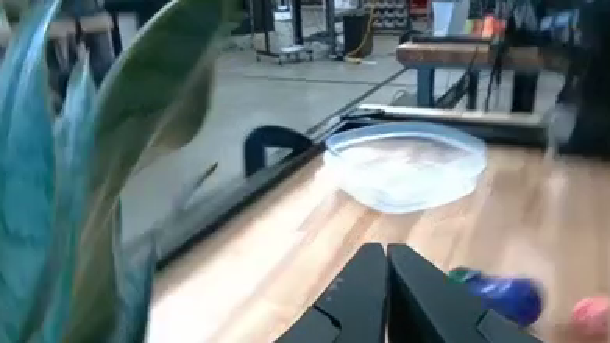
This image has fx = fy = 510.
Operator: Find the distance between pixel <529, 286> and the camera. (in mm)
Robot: about 347 millimeters
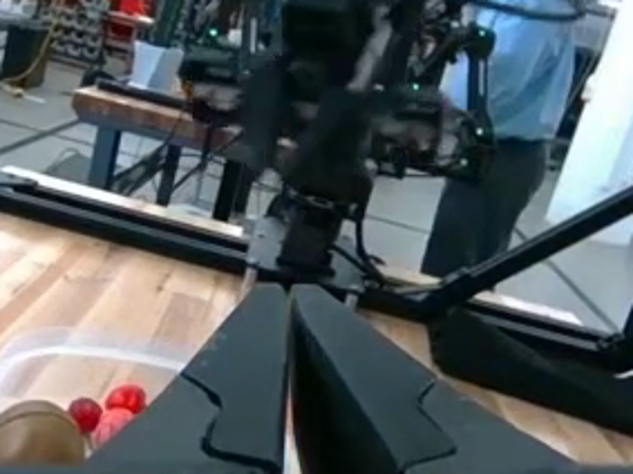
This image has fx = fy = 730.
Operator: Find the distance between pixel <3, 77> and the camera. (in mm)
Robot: about 4816 millimeters
